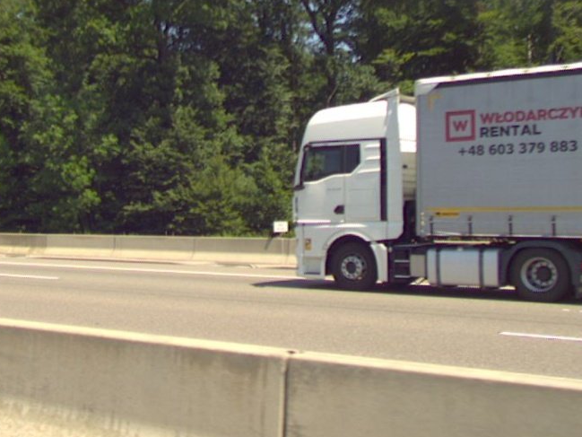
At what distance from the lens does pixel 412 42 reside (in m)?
78.2

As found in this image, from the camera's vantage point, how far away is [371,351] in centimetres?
1006

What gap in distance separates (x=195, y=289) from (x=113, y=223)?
48.1 metres

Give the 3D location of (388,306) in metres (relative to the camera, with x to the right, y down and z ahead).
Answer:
(1.60, 1.45, 15.75)

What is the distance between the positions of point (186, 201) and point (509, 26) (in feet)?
80.4

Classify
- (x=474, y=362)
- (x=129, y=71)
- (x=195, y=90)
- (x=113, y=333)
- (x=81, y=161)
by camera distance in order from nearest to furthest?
1. (x=474, y=362)
2. (x=113, y=333)
3. (x=81, y=161)
4. (x=195, y=90)
5. (x=129, y=71)

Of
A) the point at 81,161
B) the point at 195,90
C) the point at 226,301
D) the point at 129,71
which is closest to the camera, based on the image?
the point at 226,301

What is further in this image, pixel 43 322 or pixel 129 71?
pixel 129 71

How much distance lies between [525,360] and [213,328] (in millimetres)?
4052

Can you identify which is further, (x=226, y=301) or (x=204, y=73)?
(x=204, y=73)

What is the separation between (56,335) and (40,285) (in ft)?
30.5

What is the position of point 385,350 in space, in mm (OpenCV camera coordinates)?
(996, 1419, 10276)

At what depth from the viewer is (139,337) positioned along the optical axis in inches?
429

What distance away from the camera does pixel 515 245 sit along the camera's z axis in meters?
18.3

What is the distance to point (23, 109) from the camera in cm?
6908

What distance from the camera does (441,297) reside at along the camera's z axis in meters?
17.6

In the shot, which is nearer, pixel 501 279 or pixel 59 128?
pixel 501 279

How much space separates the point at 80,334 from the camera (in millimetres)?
11226

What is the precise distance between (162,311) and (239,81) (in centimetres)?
5806

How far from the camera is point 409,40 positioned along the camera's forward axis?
260ft

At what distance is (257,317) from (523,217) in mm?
5590

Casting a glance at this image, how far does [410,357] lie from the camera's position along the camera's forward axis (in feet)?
31.7

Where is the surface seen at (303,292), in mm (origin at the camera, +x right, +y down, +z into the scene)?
(209, 1456, 18674)
